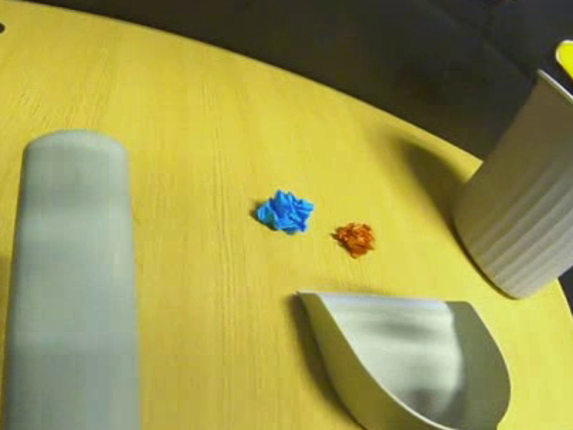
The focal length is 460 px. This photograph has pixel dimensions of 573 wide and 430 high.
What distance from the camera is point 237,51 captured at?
662 millimetres

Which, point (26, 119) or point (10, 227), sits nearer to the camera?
point (10, 227)

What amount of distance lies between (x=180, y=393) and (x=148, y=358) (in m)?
0.032

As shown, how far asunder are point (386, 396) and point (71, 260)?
0.238 metres

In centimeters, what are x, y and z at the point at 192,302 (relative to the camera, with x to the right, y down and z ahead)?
(-6.3, 6.8, 30.1)

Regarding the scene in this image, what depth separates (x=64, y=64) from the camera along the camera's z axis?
0.438 meters

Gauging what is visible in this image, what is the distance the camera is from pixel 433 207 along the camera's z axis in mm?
625

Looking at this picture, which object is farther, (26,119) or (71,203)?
(26,119)

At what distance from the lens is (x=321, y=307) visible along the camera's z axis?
335 mm

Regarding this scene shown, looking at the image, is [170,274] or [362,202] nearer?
[170,274]

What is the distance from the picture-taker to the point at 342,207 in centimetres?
49.1

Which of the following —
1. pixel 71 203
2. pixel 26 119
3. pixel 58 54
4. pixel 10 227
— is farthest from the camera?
pixel 58 54

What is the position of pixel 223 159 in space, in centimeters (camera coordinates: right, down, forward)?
(-6.0, -6.1, 44.1)

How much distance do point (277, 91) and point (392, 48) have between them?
20.1 centimetres

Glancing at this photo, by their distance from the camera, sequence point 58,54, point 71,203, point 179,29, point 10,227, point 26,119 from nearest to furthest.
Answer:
point 71,203 < point 10,227 < point 26,119 < point 58,54 < point 179,29

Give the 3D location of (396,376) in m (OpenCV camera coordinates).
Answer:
(0.102, 0.140, 0.348)

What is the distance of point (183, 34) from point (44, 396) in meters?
0.638

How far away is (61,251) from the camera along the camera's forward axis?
0.118 meters

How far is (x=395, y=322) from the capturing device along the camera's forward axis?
0.386 meters

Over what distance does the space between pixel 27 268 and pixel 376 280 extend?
14.51 inches

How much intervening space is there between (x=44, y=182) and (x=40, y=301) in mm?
46

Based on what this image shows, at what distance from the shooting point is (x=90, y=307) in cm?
11.4

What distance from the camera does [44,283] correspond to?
11.1 cm
